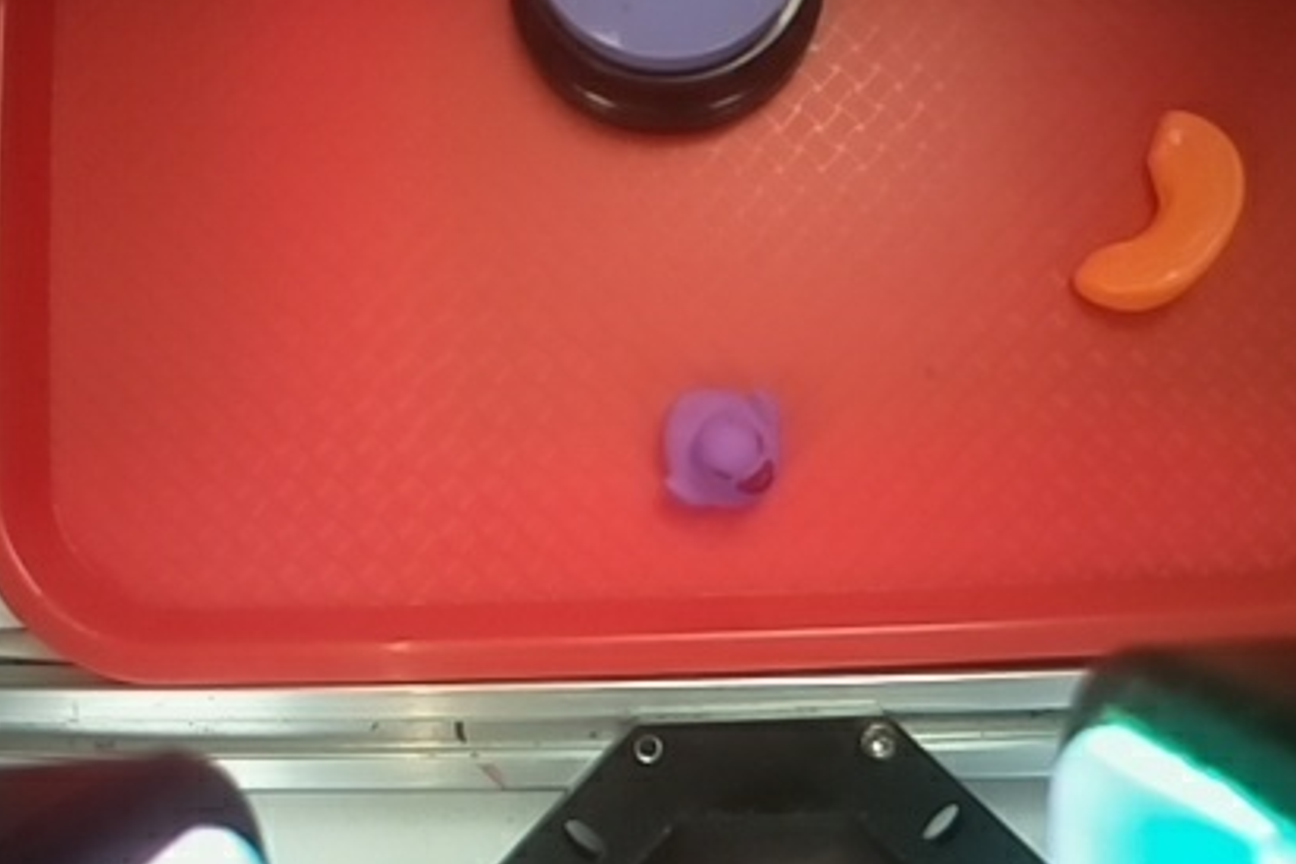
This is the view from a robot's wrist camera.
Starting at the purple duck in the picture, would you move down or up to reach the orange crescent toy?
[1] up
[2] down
[1]
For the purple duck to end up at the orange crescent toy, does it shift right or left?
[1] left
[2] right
[2]
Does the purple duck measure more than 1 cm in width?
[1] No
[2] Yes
[2]
